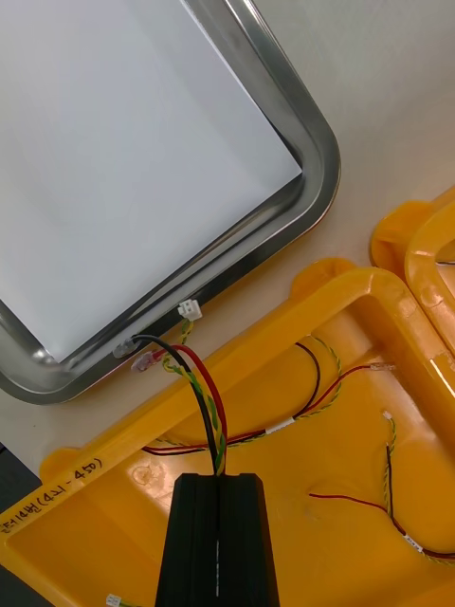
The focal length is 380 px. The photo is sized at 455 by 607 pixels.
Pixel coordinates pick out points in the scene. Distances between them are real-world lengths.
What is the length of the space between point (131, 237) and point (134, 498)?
0.219 m

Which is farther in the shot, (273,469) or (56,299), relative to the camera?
(273,469)

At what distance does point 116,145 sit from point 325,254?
149 mm

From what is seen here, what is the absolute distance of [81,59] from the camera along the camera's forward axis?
8.36 inches

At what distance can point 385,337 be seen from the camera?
0.758 feet

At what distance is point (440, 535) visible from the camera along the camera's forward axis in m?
0.317

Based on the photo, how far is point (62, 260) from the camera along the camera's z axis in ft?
0.810

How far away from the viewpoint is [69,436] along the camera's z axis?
297mm

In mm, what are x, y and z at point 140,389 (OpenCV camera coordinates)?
(-59, 65, 283)

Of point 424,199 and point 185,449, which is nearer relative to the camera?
point 424,199

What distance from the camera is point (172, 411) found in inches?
8.13

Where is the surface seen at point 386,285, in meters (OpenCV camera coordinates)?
(0.083, -0.009, 0.185)

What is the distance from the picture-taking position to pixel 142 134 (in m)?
0.224

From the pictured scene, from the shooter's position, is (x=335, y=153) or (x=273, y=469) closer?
(x=335, y=153)

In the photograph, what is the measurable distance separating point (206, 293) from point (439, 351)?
130 mm

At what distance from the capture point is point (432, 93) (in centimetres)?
22.0

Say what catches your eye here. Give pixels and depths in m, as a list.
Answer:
- metal tray [317, 151]: 0.200 m

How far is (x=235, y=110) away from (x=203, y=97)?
2.0 centimetres
